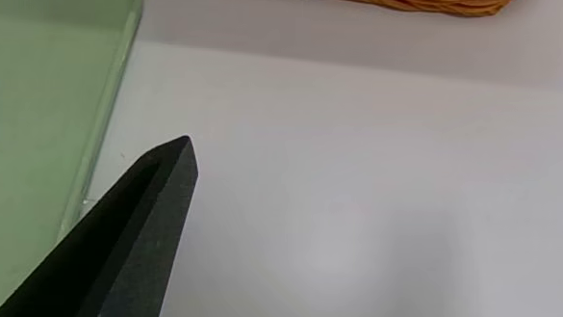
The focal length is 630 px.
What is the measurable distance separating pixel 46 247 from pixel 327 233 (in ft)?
0.347

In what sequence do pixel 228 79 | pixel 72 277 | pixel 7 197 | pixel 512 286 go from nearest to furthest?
1. pixel 72 277
2. pixel 512 286
3. pixel 7 197
4. pixel 228 79

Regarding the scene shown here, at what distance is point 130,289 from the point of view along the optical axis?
97mm

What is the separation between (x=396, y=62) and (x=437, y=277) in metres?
0.113

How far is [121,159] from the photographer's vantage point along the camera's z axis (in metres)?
0.273

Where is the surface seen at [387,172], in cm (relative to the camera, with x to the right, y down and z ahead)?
(4.6, 0.6, 26.8)

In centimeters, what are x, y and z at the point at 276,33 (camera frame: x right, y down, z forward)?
(-0.1, -6.1, 31.3)

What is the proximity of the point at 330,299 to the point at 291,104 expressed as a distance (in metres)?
0.095

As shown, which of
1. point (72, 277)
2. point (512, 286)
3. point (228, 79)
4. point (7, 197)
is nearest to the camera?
point (72, 277)

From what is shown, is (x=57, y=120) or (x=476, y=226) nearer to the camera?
(x=476, y=226)

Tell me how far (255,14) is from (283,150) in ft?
0.271

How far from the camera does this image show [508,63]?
0.304m

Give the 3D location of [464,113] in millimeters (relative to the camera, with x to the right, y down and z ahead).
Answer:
(86, -21, 287)

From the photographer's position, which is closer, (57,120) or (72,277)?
(72,277)

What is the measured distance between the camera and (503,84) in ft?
0.973

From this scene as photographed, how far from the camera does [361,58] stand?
0.305 meters

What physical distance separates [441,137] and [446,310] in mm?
83

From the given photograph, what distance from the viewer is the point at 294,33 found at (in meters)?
0.313

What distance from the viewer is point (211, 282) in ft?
0.792

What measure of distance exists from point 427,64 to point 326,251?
0.373 ft

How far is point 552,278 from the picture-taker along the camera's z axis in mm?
239

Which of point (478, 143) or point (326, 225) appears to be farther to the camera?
point (478, 143)

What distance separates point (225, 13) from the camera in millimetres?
320
